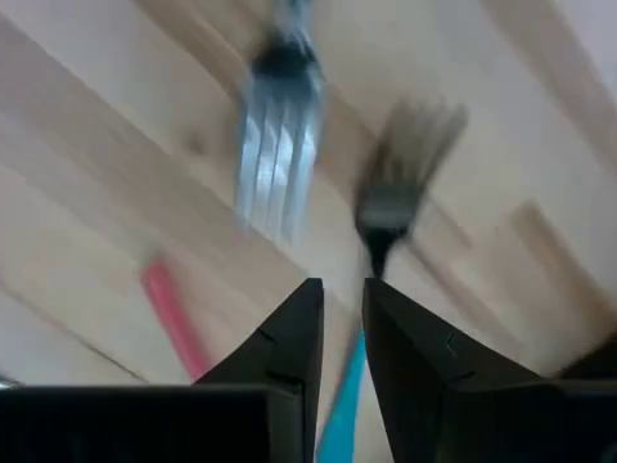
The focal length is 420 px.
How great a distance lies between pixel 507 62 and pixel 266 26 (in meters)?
0.083

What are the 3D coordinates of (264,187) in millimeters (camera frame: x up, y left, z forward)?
(17, 17, 158)

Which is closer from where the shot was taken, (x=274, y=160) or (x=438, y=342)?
(x=438, y=342)

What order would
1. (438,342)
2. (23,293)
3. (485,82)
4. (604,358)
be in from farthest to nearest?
(604,358), (23,293), (485,82), (438,342)

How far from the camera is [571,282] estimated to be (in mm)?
180

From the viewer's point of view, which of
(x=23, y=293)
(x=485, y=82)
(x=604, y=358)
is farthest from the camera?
(x=604, y=358)

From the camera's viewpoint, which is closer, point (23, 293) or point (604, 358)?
point (23, 293)

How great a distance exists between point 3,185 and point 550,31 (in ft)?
0.663

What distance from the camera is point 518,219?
0.167 meters

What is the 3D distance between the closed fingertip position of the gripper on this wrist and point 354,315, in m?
0.077

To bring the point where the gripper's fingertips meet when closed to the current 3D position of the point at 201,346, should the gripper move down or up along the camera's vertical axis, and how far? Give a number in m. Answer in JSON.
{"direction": "down", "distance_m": 0.033}

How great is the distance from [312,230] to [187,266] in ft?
0.175

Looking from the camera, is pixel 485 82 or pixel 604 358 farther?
pixel 604 358

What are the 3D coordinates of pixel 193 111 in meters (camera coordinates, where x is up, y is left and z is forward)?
(0.042, 0.040, 0.146)

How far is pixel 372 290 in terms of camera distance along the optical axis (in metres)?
0.100

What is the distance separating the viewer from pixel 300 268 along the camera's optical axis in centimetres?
17.3

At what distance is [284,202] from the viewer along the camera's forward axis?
161 mm

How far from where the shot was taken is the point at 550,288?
7.15 inches

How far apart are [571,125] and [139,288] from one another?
18.0 cm

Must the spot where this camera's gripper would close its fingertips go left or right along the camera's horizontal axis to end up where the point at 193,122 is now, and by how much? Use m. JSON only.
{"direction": "left", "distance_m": 0.052}

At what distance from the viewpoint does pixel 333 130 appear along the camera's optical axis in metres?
0.150

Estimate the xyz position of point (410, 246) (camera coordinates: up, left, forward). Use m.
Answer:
(-0.006, -0.042, 0.171)

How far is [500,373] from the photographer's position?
0.202 feet

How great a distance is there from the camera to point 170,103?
14.5cm

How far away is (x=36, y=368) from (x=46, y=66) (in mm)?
132

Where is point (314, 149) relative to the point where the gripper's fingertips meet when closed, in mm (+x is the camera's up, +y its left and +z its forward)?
(47, 9, 42)
